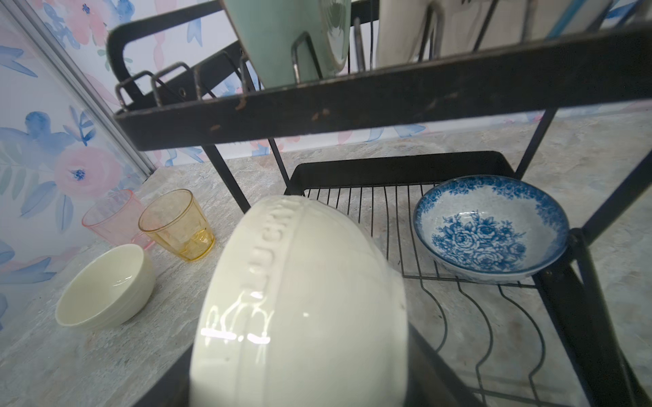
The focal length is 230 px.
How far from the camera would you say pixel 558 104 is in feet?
0.202

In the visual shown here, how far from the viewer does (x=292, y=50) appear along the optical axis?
81mm

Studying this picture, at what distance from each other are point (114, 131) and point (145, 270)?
1.623 ft

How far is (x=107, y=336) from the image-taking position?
12.72 inches

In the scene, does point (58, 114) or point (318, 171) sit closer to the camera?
point (318, 171)

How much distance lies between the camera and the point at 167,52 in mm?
485

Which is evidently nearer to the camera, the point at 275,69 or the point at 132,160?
the point at 275,69

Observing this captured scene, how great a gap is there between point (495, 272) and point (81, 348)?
509 millimetres

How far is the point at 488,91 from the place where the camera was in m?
0.063

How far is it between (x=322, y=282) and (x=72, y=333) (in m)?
0.480

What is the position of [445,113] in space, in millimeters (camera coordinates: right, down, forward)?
(41, -26, 69)

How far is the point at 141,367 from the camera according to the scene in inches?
11.08

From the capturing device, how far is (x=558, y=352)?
20.1 centimetres

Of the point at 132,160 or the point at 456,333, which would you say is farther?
the point at 132,160

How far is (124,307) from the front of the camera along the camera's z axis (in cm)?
29.3

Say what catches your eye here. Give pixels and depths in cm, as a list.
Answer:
- plain cream bowl (105, 287): 35.6 cm
- blue-rose white bowl (490, 229): 24.8 cm
- embossed cream bowl (300, 299): 6.7 cm

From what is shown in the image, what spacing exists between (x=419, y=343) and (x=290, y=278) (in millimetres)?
49

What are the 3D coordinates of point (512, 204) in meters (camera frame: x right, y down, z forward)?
(0.210, 0.001, 0.233)
